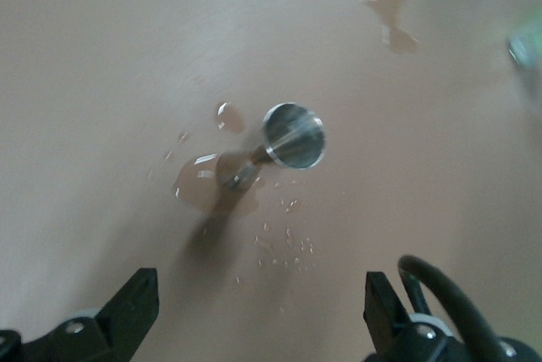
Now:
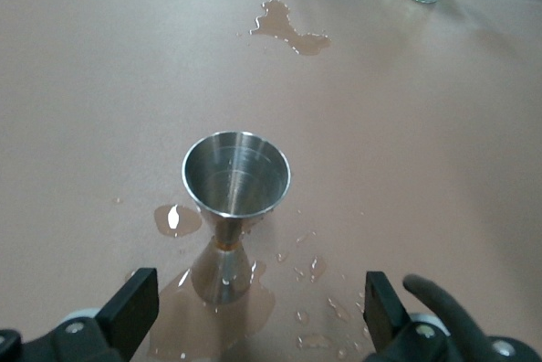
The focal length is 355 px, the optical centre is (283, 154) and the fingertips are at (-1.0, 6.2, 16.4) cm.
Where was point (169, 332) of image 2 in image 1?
[189, 183]
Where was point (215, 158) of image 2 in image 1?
[287, 116]
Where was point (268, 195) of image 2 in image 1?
[300, 159]
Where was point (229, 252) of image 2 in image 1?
[253, 166]
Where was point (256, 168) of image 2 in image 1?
[305, 140]
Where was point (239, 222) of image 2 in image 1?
[273, 159]
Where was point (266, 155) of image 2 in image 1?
[316, 137]
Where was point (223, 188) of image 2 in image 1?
[278, 133]
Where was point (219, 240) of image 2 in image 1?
[253, 156]
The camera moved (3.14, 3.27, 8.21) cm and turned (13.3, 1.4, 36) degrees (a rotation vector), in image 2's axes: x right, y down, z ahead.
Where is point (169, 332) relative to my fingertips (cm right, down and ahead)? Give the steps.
Same point in image 1: (189, 183)
Lens distortion: small
Corrected for the turn = (189, 183) rotated by (-13.3, -1.4, -36) degrees = (238, 322)
Disparity in x = 238 − 169 = 69 px
Pixels from centre = 238 − 283 = -45 px
Depth = (focal length × move right − pixels from centre × move ahead) / disparity = (355 × 3.14 − (-45) × 8.21) / 69 = (1114.7 − (-369.45)) / 69 = 1484.15 / 69 = 21.5 cm
Right of the camera = (x − centre x) × depth / focal length = (169 − 283) × 21.5 / 355 = -6.9 cm
Down from the camera = (y − centre y) × depth / focal length = (332 − 154) × 21.5 / 355 = 10.8 cm
From the fingertips = (right, down, depth) − fingertips = (-6.9, 10.8, 21.5) − (-1.0, 6.2, 16.4) = (-5.9, 4.6, 5.1) cm
Between the fingers? no
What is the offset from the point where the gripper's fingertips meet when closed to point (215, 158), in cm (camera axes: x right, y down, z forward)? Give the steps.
Same point in image 1: (287, 116)
Lens distortion: small
Corrected for the turn = (287, 116) rotated by (-13.3, -1.4, -36) degrees = (281, 201)
Disparity in x = 281 − 215 = 66 px
Pixels from centre = 281 − 283 = -2 px
Depth = (focal length × move right − pixels from centre × move ahead) / disparity = (355 × 3.14 − (-2) × 8.21) / 66 = (1114.7 − (-16.42)) / 66 = 1131.12 / 66 = 17.1 cm
Right of the camera = (x − centre x) × depth / focal length = (215 − 283) × 17.1 / 355 = -3.3 cm
Down from the camera = (y − centre y) × depth / focal length = (158 − 154) × 17.1 / 355 = 0.2 cm
From the fingertips = (right, down, depth) − fingertips = (-3.3, 0.2, 17.1) − (-1.0, 6.2, 16.4) = (-2.3, -6.0, 0.7) cm
Between the fingers? no
